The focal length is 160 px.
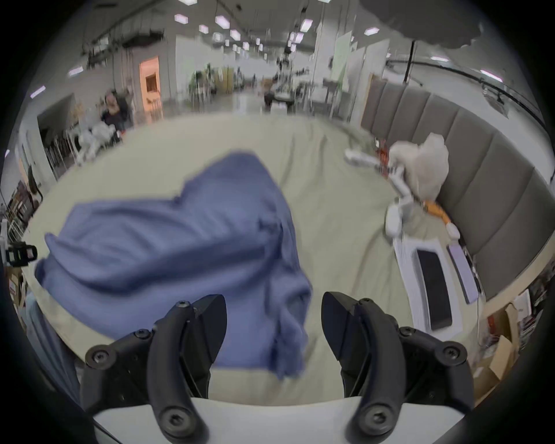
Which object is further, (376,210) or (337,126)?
(337,126)

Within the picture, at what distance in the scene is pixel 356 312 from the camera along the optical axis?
0.073m

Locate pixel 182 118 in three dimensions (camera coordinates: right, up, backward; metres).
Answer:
(-0.595, 0.650, -0.777)

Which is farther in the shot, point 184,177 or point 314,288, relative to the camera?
point 184,177

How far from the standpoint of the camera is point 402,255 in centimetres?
24.4

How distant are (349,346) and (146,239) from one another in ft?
1.005

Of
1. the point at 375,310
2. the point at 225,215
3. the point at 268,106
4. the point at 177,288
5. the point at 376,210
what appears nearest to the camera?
the point at 375,310

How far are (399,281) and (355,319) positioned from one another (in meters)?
0.220

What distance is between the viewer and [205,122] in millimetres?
676

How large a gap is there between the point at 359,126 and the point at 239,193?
0.985m

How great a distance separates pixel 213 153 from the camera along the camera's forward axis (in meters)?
0.425

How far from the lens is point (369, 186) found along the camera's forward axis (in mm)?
380

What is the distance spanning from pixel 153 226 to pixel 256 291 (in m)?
0.216

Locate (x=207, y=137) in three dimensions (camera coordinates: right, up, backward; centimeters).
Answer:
(-25.9, 31.0, -51.6)

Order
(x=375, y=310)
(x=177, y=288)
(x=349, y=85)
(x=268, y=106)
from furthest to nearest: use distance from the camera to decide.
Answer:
(x=268, y=106) > (x=349, y=85) > (x=177, y=288) > (x=375, y=310)

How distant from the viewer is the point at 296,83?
300.0cm

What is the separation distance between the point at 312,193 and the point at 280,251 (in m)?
0.163

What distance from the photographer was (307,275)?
0.215 m

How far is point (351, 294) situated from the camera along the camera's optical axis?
19.7 centimetres

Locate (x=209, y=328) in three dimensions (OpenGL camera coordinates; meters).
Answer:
(-0.040, -0.061, -0.077)

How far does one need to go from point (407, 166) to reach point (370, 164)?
126mm

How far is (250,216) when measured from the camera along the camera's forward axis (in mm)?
267

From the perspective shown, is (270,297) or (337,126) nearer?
(270,297)
